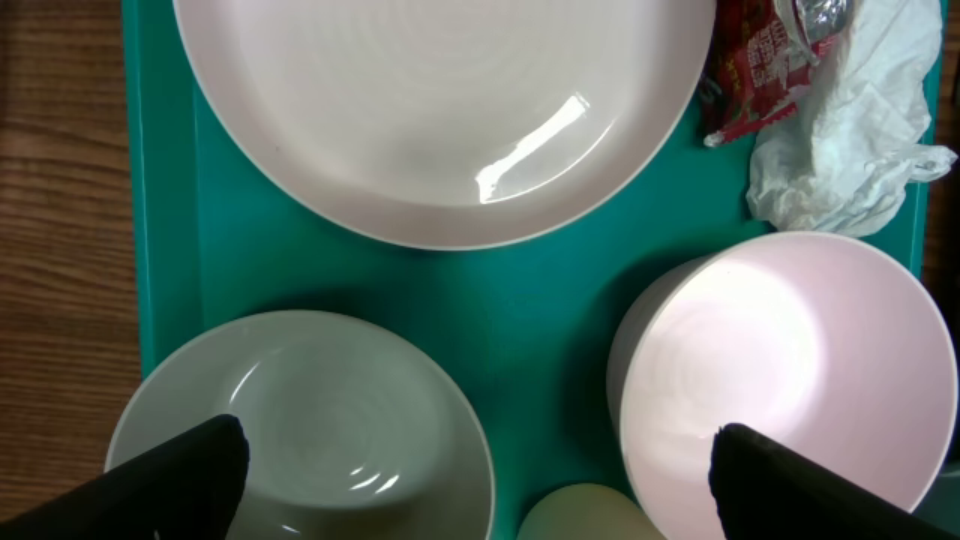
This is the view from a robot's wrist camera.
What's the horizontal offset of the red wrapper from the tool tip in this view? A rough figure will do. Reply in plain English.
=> For the fingers to line up with the red wrapper, the hand should shift 91 mm right.
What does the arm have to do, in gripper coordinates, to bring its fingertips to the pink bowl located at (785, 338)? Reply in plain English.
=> The fingertips will meet the pink bowl located at (785, 338) after a gripper-frame move of 129 mm right, 43 mm down and 101 mm forward.
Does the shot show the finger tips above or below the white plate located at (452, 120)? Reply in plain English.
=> The finger tips appear below the white plate located at (452, 120) in the shot.
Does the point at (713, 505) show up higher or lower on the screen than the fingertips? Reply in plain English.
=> In the image, the point at (713, 505) appears lower than the fingertips.
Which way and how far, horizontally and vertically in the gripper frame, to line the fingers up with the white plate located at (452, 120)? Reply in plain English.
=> The sideways and vertical offset from the gripper's axis to the white plate located at (452, 120) is 11 mm left and 42 mm up.
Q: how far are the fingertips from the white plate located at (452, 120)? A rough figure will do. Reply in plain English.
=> From the fingertips, the distance to the white plate located at (452, 120) comes to 130 mm.
